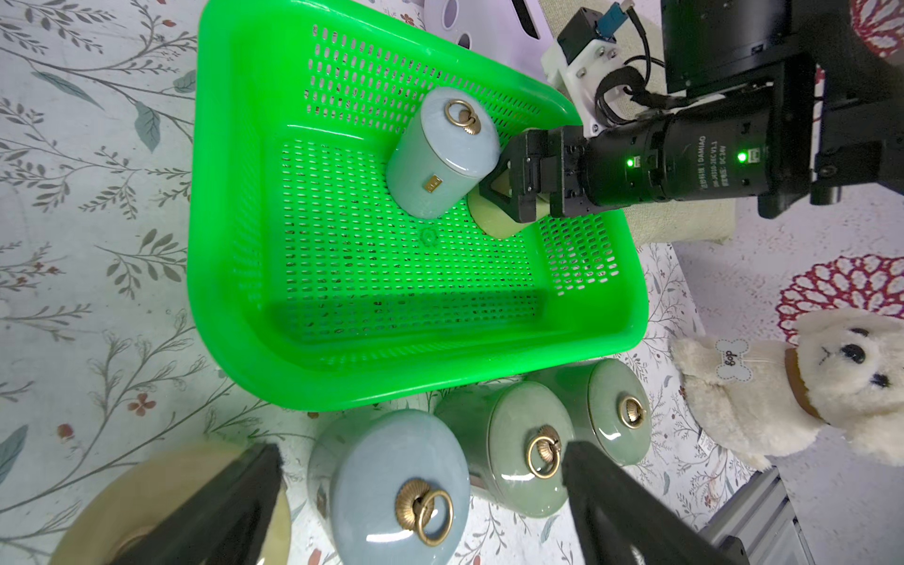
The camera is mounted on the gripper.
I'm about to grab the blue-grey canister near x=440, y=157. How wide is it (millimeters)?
78 mm
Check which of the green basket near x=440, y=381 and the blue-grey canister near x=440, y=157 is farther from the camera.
The blue-grey canister
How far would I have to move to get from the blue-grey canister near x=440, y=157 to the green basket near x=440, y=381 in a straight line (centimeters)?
16 cm
